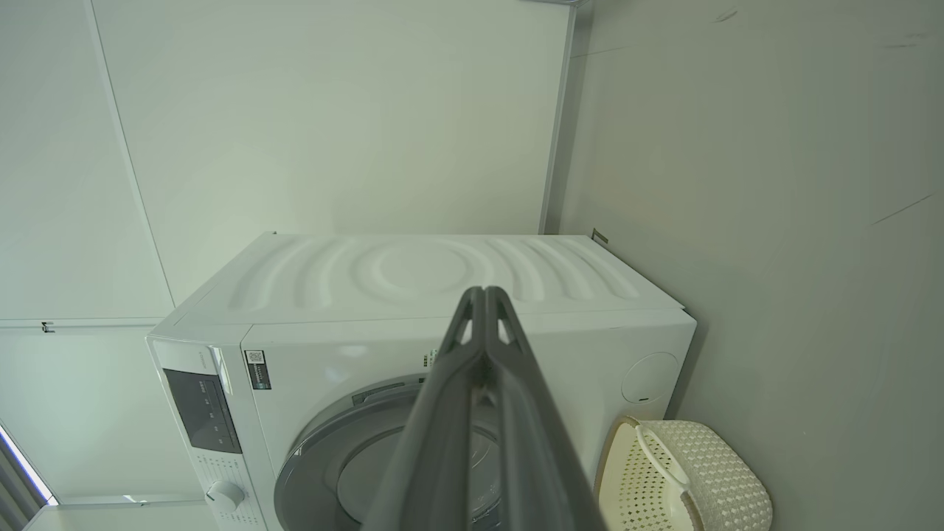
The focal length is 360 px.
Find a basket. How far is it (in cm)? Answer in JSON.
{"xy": [683, 470], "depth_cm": 47.1}
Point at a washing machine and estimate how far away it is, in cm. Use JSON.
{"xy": [296, 345], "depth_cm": 51.8}
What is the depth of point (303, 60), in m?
0.89
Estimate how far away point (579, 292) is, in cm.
64.2
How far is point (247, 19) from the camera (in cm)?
84.2
